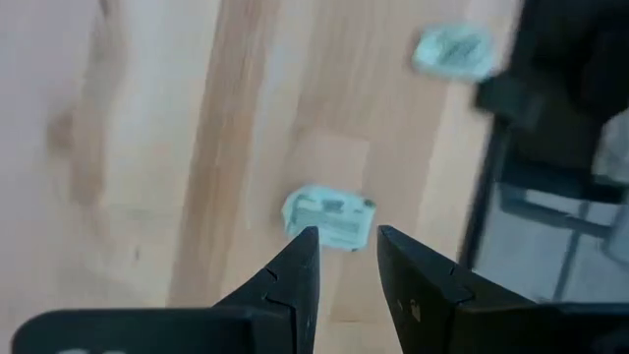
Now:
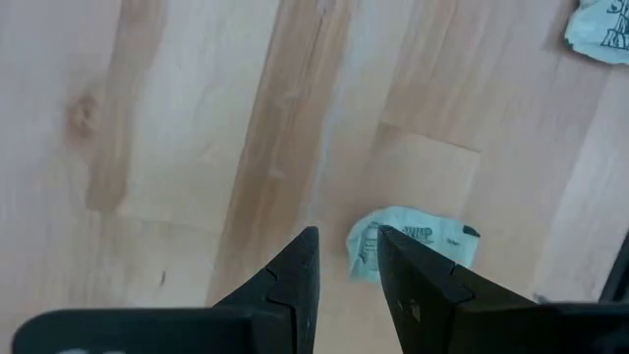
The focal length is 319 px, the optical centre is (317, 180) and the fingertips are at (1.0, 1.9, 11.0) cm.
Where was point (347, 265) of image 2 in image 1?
[282, 230]
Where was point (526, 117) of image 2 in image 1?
[396, 113]
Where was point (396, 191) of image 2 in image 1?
[313, 173]
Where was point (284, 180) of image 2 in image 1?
[226, 168]
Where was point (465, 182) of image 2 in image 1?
[361, 164]
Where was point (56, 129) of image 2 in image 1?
[41, 142]
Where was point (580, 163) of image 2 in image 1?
[437, 145]
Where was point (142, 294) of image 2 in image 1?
[120, 270]
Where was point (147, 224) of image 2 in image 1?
[123, 213]
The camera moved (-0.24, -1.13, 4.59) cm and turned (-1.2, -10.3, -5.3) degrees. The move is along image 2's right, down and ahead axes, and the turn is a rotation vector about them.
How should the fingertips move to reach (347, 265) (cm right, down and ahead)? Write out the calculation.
Same point in image 1: (282, 230)
Lens distortion: small
Corrected for the turn = (282, 230) rotated by (1.2, 10.3, 5.3) degrees = (335, 222)
Parallax in y = 222 − 265 = -43 px
Pixels from centre = 222 − 180 = 42 px
Depth = (focal length × move down − pixels from centre × move ahead) / parallax = (319 × (-1.13) − 42 × 4.59) / (-43) = (-360.47 − 192.78) / (-43) = -553.25 / (-43) = 12.9 cm
Right of the camera = (x − centre x) × depth / focal length = (347 − 317) × 12.9 / 319 = 1.2 cm
Down from the camera = (y − centre y) × depth / focal length = (265 − 180) × 12.9 / 319 = 3.4 cm
Offset = (right, down, depth) − fingertips = (1.2, 3.4, 12.9) − (1.0, 1.9, 11.0) = (0.2, 1.5, 1.9) cm
If I closed now, would that point be between the fingertips? no
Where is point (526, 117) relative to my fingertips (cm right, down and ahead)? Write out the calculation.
Same point in image 1: (396, 113)
Lens distortion: small
Corrected for the turn = (396, 113) rotated by (1.2, 10.3, 5.3) degrees = (468, 112)
Parallax in x = 468 − 526 = -58 px
Pixels from centre = 468 − 317 = 151 px
Depth = (focal length × move right − pixels from centre × move ahead) / parallax = (319 × (-0.24) − 151 × 4.59) / (-58) = (-76.56 − 693.09) / (-58) = -769.65 / (-58) = 13.3 cm
Right of the camera = (x − centre x) × depth / focal length = (526 − 317) × 13.3 / 319 = 8.7 cm
Down from the camera = (y − centre y) × depth / focal length = (117 − 180) × 13.3 / 319 = -2.6 cm
Offset = (right, down, depth) − fingertips = (8.7, -2.6, 13.3) − (1.0, 1.9, 11.0) = (7.7, -4.5, 2.3) cm
If I closed now, would that point be between the fingertips? no
